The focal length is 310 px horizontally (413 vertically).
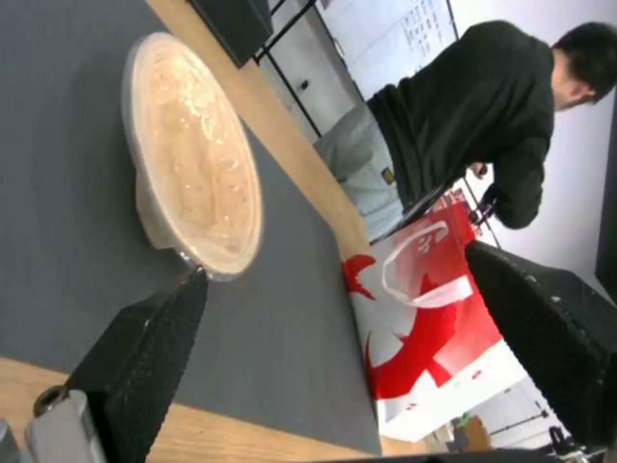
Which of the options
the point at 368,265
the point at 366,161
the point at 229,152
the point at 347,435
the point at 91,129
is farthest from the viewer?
the point at 366,161

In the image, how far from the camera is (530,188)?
954 mm

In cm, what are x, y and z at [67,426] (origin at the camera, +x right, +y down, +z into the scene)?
(-4.6, 2.8, 6.0)

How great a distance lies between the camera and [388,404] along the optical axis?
57.2 cm

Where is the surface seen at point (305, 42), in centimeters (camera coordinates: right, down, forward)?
(-1.5, -132.4, 285.5)

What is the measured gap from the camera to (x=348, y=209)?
104.3cm

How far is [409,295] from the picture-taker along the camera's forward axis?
55.8cm

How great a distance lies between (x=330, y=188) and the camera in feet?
3.100

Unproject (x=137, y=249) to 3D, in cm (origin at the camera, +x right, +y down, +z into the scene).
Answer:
(-14.5, 0.8, 26.6)

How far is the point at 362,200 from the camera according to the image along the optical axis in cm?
119.7

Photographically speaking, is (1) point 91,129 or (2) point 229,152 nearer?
(1) point 91,129

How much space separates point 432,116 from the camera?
3.547ft

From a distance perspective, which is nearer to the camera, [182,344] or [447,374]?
[182,344]

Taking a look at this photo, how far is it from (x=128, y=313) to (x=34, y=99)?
23.6 cm

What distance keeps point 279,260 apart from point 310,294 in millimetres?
81

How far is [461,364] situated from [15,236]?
0.579m

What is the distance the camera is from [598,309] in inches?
3.06

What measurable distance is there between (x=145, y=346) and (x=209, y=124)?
312 mm

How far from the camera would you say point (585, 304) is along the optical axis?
3.12 inches

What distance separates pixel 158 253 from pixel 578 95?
1396 millimetres

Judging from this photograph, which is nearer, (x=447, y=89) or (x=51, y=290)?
(x=51, y=290)

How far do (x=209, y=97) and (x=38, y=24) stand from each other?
0.151 meters

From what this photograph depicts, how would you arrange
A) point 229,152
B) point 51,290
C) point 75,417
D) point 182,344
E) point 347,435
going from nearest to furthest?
point 75,417, point 182,344, point 51,290, point 229,152, point 347,435
